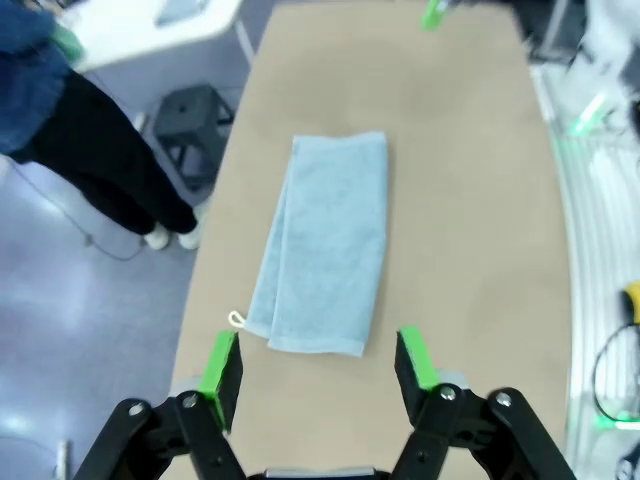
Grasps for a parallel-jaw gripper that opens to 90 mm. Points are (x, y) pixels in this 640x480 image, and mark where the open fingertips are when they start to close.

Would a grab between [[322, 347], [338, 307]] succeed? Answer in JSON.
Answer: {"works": false, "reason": "misses"}

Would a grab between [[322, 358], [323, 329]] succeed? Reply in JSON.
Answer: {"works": false, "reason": "slips"}

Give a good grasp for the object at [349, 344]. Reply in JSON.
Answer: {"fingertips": [[336, 369], [344, 321]]}

